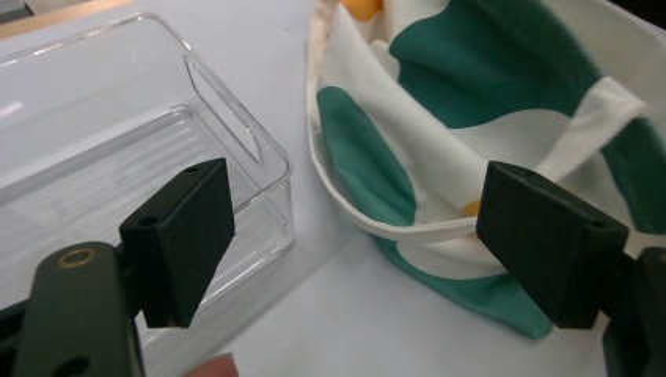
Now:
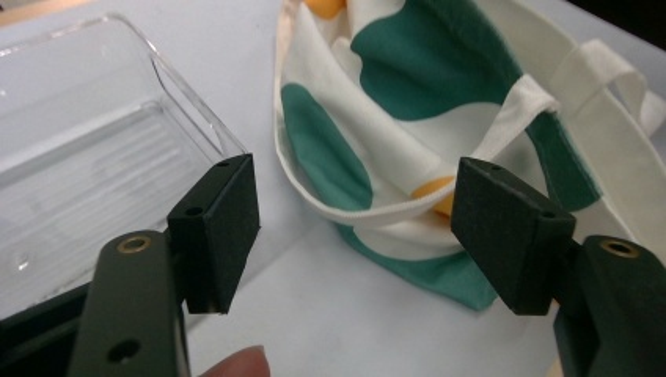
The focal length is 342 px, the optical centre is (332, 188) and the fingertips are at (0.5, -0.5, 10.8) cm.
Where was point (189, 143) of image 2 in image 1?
[219, 149]
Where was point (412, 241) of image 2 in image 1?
[460, 258]
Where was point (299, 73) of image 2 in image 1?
[338, 75]
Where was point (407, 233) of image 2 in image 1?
[457, 250]
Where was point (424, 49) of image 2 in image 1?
[472, 52]
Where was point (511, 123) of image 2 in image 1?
[591, 130]
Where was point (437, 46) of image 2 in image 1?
[486, 48]
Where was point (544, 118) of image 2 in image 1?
[633, 125]
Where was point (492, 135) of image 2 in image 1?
[565, 145]
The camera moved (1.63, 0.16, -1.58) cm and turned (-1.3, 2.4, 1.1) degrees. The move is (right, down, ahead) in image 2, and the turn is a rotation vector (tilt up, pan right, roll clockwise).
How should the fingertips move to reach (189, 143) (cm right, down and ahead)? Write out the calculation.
Match in image 1: (219, 149)
Lens distortion: small
Without the rotation = (219, 149) rotated by (1.3, -2.4, -1.1) degrees = (202, 143)
Parallax in x = 202 - 189 = 13 px
Pixels from centre = 202 - 332 = -130 px
Depth = (focal length × move right - pixels from centre × move ahead) / parallax = (342 × 1.63 - (-130) × (-1.58)) / 13 = (557.46 - 205.4) / 13 = 352.06 / 13 = 27.1 cm
Right of the camera = (x - centre x) × depth / focal length = (189 - 332) × 27.1 / 342 = -11.3 cm
Down from the camera = (y - centre y) × depth / focal length = (143 - 188) × 27.1 / 342 = -3.6 cm
Offset = (right, down, depth) - fingertips = (-11.3, -3.6, 27.1) - (0.5, -0.5, 10.8) = (-11.8, -3.1, 16.3) cm
Between the fingers? no
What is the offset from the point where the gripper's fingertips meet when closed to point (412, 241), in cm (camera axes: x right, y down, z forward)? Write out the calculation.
Match in image 1: (460, 258)
Lens distortion: small
Without the rotation = (460, 258) rotated by (1.3, -2.4, -1.1) degrees = (445, 247)
Parallax in x = 445 - 412 = 33 px
Pixels from centre = 445 - 332 = 113 px
Depth = (focal length × move right - pixels from centre × move ahead) / parallax = (342 × 1.63 - 113 × (-1.58)) / 33 = (557.46 - (-178.54)) / 33 = 736 / 33 = 22.3 cm
Right of the camera = (x - centre x) × depth / focal length = (412 - 332) × 22.3 / 342 = 5.2 cm
Down from the camera = (y - centre y) × depth / focal length = (241 - 188) × 22.3 / 342 = 3.5 cm
Offset = (right, down, depth) - fingertips = (5.2, 3.5, 22.3) - (0.5, -0.5, 10.8) = (4.7, 4.0, 11.5) cm
Between the fingers? no
